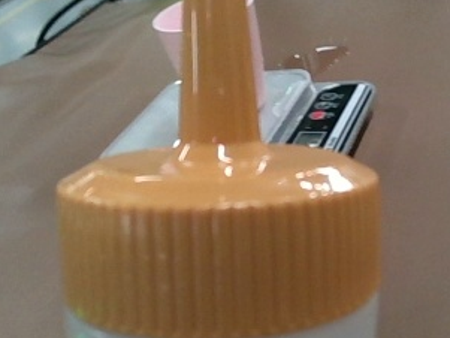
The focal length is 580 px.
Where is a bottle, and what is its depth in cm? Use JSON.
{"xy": [220, 313], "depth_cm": 7.6}
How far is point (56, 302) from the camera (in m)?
0.40
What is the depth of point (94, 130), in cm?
59.4
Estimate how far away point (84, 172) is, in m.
0.09
